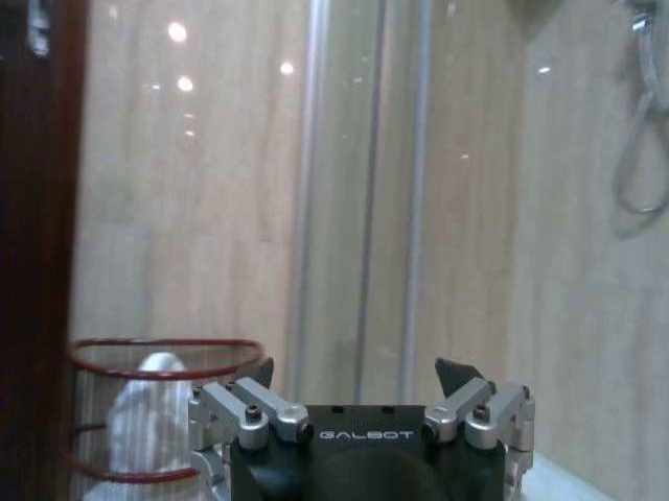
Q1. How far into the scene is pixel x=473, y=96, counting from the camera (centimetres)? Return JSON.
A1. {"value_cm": 115.8}

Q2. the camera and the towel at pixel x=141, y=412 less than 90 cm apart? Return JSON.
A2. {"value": true}

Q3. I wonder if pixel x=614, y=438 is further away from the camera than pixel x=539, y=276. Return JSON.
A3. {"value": false}

